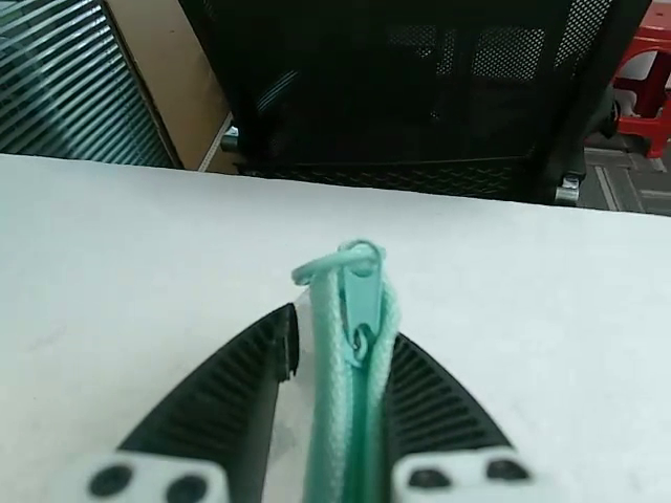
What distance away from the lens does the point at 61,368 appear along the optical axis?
0.251 meters

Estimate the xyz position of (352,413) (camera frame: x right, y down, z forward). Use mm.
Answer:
(2, 39, 115)

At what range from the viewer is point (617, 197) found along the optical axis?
1.496 metres

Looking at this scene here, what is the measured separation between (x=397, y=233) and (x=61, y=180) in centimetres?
23.7

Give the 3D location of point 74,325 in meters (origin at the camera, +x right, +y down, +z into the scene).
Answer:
(-0.152, 0.041, 0.266)

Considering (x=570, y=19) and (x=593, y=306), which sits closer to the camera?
(x=593, y=306)

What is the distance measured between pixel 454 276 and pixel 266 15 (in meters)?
0.390

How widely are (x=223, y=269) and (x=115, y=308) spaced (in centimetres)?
6.3

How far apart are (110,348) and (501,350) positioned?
212mm

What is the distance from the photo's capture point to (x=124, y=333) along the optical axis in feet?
0.861

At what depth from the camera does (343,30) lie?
1.669 ft

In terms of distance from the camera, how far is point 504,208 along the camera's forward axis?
31.5 centimetres

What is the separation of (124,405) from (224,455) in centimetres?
18.4

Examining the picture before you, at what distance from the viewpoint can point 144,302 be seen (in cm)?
27.4

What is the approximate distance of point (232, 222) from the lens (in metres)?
0.309

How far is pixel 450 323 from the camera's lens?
0.266 m

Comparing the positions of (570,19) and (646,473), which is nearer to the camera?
(646,473)

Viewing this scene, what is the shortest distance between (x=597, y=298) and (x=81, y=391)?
287mm

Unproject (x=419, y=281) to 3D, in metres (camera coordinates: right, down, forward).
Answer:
(0.044, 0.018, 0.282)

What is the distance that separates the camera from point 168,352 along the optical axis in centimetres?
25.6

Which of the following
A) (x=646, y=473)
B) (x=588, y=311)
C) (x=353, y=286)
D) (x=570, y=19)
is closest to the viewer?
(x=353, y=286)

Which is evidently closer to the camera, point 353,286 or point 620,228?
point 353,286

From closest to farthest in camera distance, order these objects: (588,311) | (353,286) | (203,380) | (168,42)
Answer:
(203,380), (353,286), (588,311), (168,42)
